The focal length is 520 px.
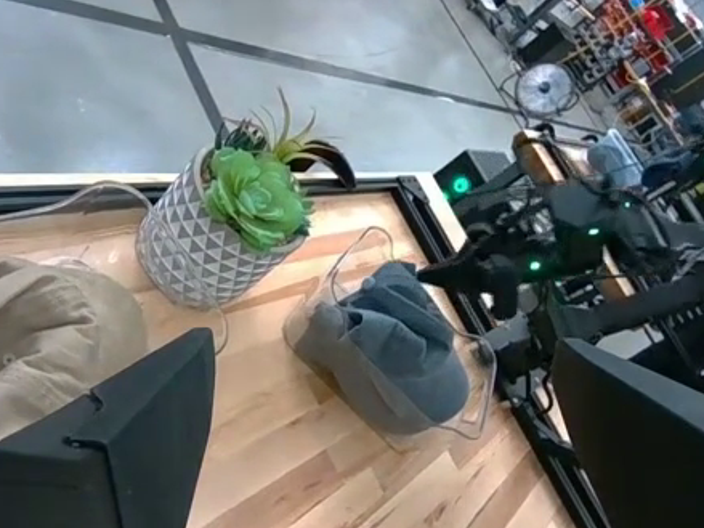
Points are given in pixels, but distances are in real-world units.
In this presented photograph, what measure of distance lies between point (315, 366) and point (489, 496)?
1.099 feet

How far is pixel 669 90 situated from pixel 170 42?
4432 mm

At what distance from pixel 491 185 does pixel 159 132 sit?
4.307ft

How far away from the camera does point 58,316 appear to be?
364 millimetres

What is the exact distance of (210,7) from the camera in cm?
243.6

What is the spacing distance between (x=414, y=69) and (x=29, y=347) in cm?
383.0

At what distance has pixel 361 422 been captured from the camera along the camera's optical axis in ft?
2.09

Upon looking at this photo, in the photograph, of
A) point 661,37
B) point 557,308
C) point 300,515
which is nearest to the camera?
point 300,515

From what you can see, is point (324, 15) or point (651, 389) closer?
point (651, 389)

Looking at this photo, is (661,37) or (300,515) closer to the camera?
(300,515)

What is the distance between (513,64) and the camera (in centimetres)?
554.2

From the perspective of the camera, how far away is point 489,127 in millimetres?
4347

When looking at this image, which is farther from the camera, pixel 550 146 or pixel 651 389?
pixel 550 146

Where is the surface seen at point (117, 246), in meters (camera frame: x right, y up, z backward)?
(-0.239, 0.018, -0.536)

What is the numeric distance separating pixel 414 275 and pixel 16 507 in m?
0.61

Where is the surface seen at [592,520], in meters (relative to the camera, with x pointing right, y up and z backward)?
(0.405, -0.432, -0.849)

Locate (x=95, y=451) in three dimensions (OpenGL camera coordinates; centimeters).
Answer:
(-3.0, -2.2, -6.1)

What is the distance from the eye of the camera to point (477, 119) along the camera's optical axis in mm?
4235

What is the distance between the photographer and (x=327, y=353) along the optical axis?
1.959 feet

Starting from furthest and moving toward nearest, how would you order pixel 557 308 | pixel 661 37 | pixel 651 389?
pixel 661 37, pixel 557 308, pixel 651 389

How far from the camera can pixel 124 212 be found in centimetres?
56.2

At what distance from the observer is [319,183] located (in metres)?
0.81

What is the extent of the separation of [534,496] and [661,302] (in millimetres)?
358
